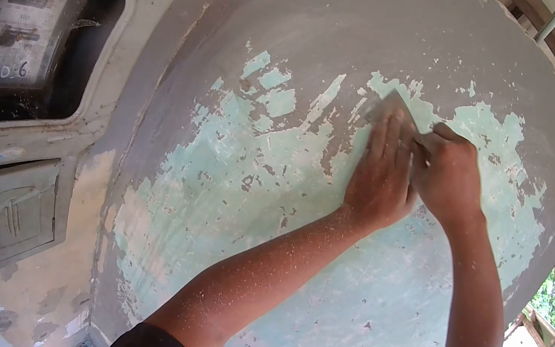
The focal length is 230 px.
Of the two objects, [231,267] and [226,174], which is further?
[226,174]

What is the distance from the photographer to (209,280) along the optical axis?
23.2 cm

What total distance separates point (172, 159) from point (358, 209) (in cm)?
37.6

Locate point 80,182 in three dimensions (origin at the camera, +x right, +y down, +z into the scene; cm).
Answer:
(-45.6, 2.0, 38.9)

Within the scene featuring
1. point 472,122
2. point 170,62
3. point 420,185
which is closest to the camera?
point 420,185

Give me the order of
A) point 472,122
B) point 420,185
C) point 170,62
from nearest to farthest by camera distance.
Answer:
point 420,185 < point 472,122 < point 170,62

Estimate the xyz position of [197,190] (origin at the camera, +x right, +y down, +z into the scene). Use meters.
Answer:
(-0.159, 0.035, 0.442)

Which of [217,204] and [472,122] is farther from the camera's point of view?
[217,204]

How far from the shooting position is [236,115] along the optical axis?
0.402 meters

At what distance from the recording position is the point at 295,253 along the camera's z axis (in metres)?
0.270

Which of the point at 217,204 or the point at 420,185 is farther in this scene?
the point at 217,204

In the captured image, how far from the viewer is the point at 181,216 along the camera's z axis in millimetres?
465

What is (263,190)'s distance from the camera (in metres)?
0.402

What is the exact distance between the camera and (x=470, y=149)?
0.612 feet

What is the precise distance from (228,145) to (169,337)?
0.327 m

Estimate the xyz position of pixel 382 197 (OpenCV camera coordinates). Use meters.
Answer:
(0.146, 0.033, 0.298)

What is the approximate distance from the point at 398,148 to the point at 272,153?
20.4 centimetres

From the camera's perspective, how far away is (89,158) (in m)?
0.380

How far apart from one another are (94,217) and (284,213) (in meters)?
0.566

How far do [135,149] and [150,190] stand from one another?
10.8 cm

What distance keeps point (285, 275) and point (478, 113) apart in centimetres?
40.6

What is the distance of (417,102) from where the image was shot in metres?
0.311

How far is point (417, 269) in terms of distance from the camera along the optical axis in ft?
1.093
